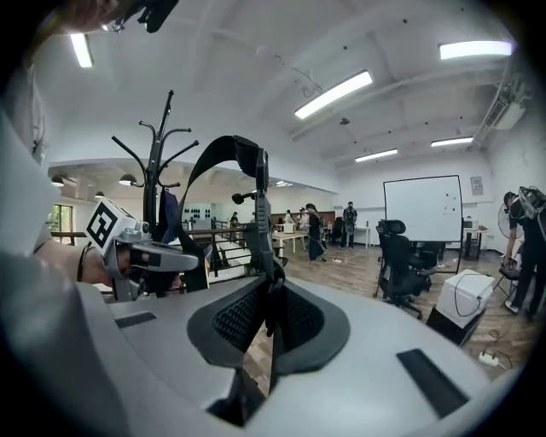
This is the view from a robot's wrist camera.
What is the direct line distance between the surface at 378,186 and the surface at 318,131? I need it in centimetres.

295 cm.

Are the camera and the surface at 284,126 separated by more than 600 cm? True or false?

False.

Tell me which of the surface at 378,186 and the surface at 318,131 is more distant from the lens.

The surface at 378,186.

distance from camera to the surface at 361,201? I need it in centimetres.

437 cm.

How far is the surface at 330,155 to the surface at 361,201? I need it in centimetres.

210 cm.

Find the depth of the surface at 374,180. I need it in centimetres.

392 cm.

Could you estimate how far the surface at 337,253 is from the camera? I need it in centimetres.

379 cm.

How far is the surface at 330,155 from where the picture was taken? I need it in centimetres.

418 cm.

